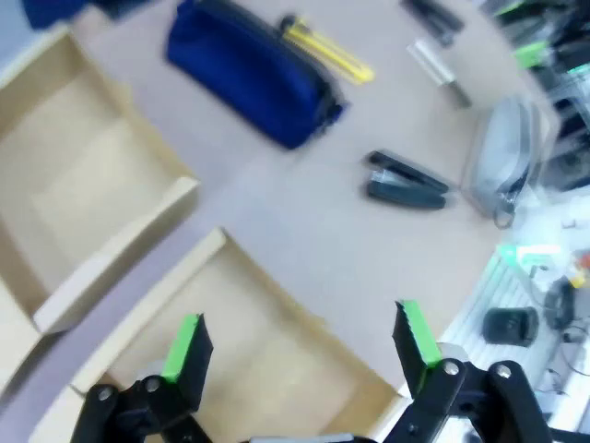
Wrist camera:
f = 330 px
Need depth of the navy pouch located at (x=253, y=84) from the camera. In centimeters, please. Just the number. 33.0
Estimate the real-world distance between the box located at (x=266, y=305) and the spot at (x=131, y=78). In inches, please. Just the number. 11.8
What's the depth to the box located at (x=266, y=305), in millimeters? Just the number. 339
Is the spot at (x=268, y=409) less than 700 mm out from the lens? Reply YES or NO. YES
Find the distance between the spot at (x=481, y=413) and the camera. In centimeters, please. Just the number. 8.8
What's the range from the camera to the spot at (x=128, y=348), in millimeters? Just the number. 290
